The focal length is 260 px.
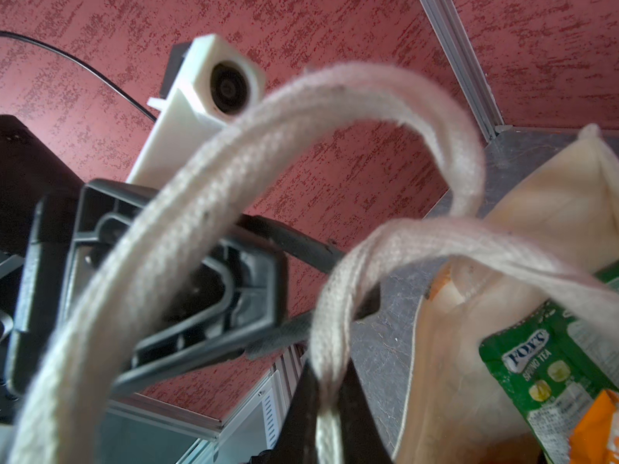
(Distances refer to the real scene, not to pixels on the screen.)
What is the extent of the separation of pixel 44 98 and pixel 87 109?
5.0 cm

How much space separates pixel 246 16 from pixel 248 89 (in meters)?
0.412

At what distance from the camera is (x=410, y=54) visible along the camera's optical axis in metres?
0.521

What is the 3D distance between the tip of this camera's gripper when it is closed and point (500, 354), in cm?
17.3

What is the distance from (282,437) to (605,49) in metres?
0.603

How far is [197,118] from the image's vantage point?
0.405 ft

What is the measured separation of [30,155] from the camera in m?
0.141

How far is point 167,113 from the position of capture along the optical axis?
0.391 ft

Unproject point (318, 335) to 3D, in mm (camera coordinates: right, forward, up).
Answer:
(3, 80, -29)

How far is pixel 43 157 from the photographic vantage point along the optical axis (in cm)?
14.6

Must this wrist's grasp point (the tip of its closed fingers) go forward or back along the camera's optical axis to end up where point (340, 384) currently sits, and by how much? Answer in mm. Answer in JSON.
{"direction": "back", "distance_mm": 19}

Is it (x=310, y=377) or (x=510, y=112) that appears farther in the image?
(x=510, y=112)

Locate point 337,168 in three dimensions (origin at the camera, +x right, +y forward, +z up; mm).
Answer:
(63, 563, 131)

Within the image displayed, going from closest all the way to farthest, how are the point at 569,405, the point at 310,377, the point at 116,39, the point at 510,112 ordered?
the point at 310,377
the point at 569,405
the point at 116,39
the point at 510,112

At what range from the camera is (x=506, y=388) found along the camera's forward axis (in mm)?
190

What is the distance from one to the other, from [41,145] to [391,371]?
0.510 meters

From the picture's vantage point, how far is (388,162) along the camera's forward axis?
1.943ft

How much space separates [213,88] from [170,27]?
0.413 meters

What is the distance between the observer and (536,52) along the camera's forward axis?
427mm

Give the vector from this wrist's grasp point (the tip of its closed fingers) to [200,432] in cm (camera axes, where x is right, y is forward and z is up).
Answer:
(-27.8, 59.5, -42.7)

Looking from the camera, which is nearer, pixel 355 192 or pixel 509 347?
pixel 509 347

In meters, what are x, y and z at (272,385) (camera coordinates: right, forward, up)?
(-0.090, 0.667, -0.358)

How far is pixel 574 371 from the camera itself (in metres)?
0.184

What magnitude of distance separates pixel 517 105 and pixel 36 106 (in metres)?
0.872

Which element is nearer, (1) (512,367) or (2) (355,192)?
(1) (512,367)

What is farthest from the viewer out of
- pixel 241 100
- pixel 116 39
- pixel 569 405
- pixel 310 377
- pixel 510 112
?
pixel 510 112

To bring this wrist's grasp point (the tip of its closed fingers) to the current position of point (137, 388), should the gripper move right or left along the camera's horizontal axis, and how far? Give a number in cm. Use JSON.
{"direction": "left", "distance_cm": 5.1}
